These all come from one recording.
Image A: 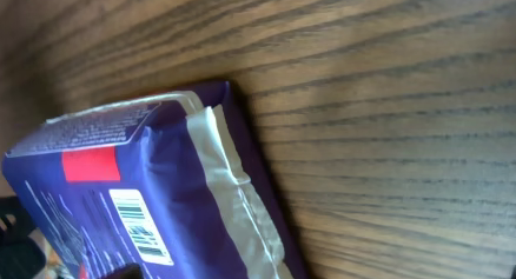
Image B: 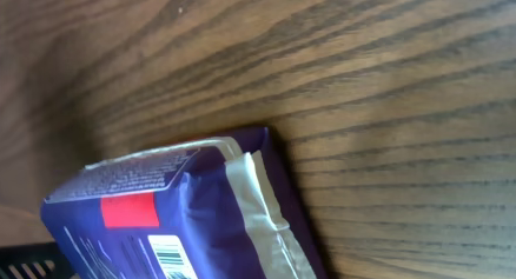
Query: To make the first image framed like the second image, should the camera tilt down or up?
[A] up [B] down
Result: A
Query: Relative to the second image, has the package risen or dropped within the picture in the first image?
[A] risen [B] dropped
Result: A
